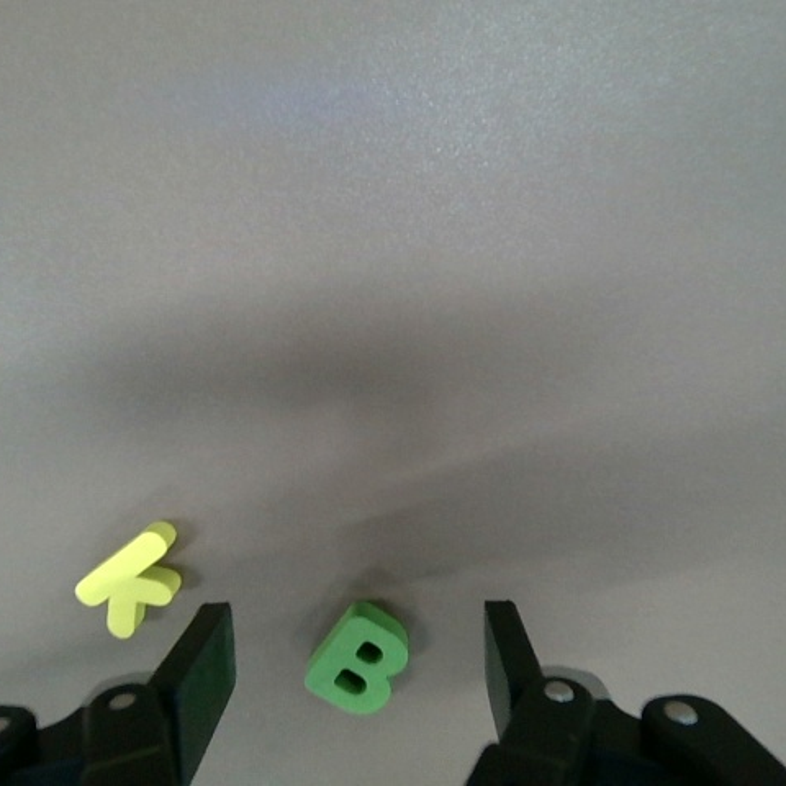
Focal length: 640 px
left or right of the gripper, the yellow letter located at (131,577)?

Left

